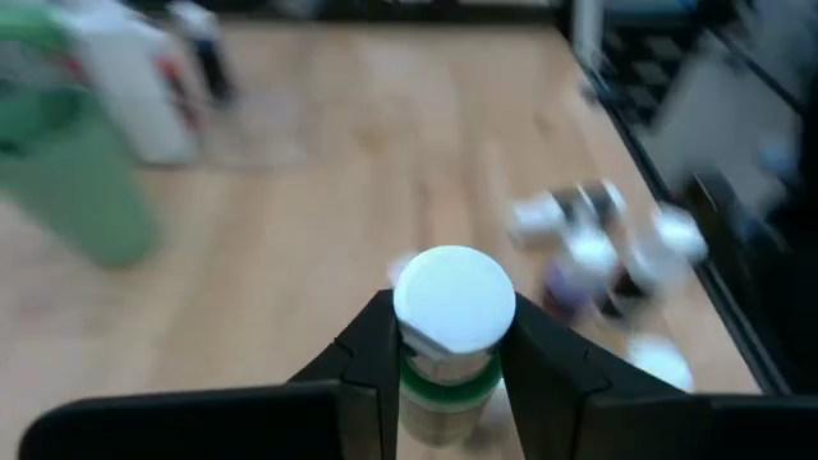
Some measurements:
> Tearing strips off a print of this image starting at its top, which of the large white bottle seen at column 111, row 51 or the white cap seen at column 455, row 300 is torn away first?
the large white bottle
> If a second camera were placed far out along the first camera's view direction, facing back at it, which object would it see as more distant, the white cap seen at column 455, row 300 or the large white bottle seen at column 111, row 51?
the white cap
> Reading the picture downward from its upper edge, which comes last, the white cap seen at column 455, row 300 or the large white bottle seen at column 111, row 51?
the white cap
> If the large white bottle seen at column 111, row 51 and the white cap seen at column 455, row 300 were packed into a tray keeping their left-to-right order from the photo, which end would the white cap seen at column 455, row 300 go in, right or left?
right
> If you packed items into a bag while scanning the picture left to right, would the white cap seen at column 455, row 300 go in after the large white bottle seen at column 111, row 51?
yes
